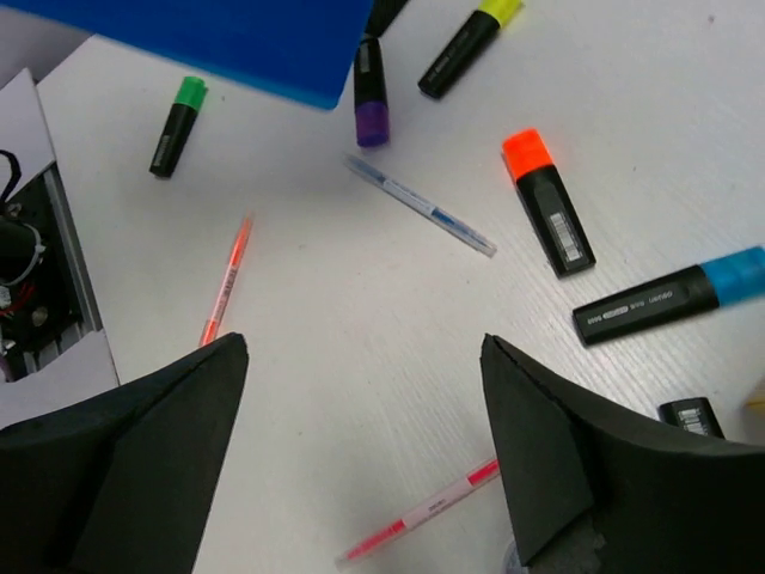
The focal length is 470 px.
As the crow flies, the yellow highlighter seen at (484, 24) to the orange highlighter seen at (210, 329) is 32.6 centimeters.
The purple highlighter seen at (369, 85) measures 2.5 centimeters across.
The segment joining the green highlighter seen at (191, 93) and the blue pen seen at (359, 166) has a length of 21.5 centimeters.
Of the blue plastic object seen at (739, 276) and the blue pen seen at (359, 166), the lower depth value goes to the blue plastic object.
